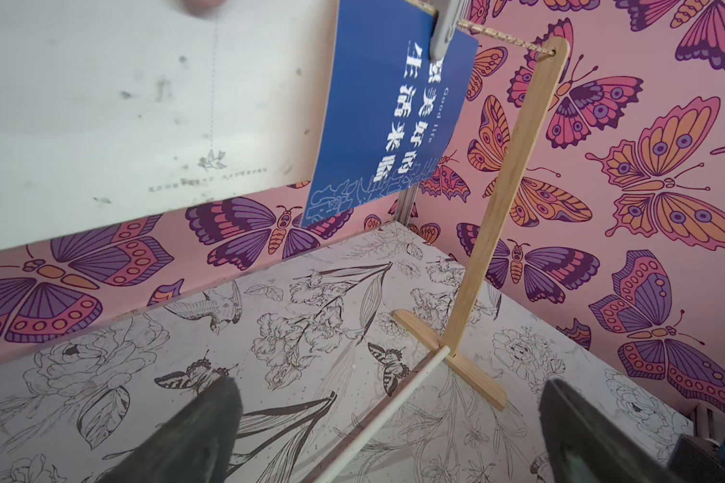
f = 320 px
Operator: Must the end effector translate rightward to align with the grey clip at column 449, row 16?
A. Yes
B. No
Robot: A
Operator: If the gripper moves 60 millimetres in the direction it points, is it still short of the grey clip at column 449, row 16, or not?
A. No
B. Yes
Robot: B
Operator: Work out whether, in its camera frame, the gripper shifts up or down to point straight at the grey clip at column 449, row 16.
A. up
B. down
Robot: A
